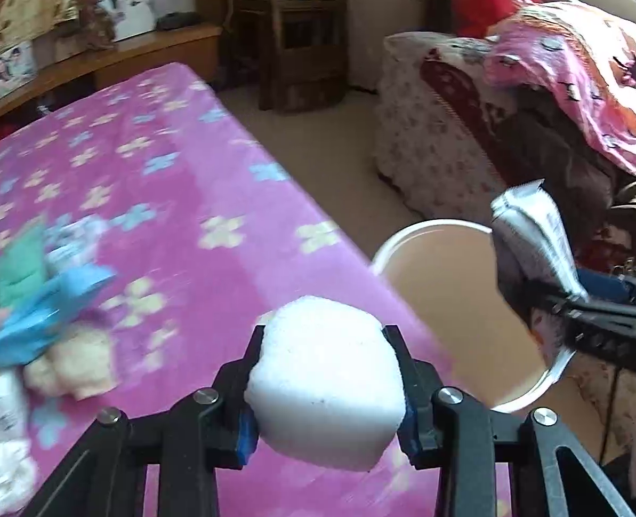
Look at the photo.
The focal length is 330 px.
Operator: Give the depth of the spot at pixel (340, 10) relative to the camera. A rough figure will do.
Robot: 114 cm
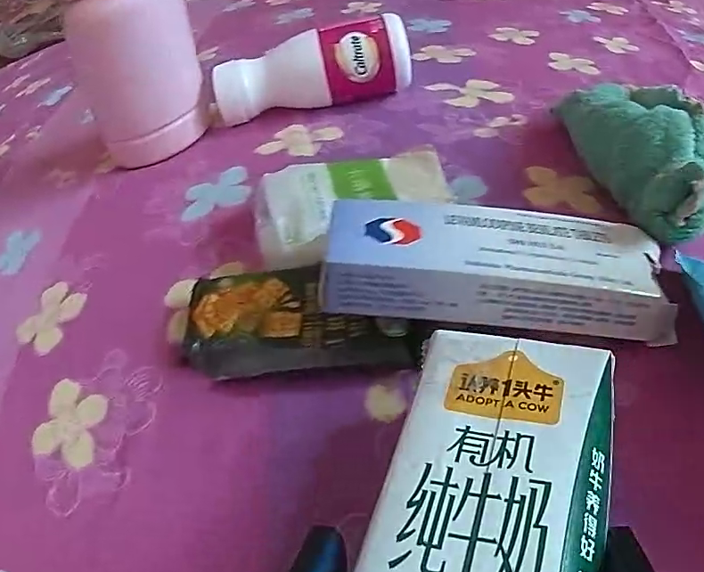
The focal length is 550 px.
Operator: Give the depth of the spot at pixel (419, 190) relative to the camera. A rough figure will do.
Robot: 22 cm
